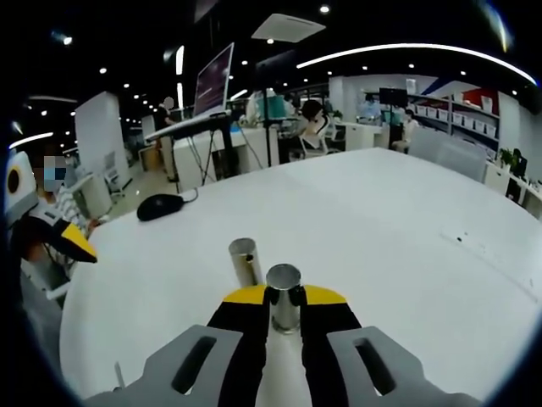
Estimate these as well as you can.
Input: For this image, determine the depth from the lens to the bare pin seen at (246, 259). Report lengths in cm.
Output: Roughly 11.6 cm from the viewpoint.
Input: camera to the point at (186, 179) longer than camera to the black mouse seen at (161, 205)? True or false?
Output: true
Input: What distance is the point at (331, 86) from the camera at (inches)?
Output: Close to 185.0 in.
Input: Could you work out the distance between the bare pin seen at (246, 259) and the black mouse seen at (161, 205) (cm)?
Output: I get 27.6 cm.
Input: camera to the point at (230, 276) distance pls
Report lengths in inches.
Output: The camera is 6.8 in from the point at (230, 276).
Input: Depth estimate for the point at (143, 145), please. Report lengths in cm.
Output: I'd say 382.9 cm.
